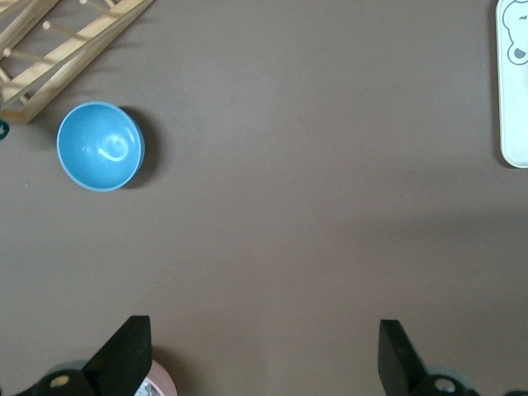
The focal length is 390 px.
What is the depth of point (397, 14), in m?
0.579
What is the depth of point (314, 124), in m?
0.610
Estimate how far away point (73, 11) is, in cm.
61.4
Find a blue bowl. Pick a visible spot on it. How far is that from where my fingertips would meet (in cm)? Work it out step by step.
Where the fingertips would meet: at (265, 339), depth ≈ 16.4 cm
Blue bowl: at (99, 142), depth ≈ 62.0 cm
Ahead = object depth - fingertip depth = 62.0 - 16.4 = 45.6 cm
Right of the fingertips ≈ -29.6 cm
Down from the fingertips ≈ -14.3 cm
Total distance = √(ahead² + right² + down²) = √(45.6² + (-29.6)² + (-14.3)²) = 56.2 cm
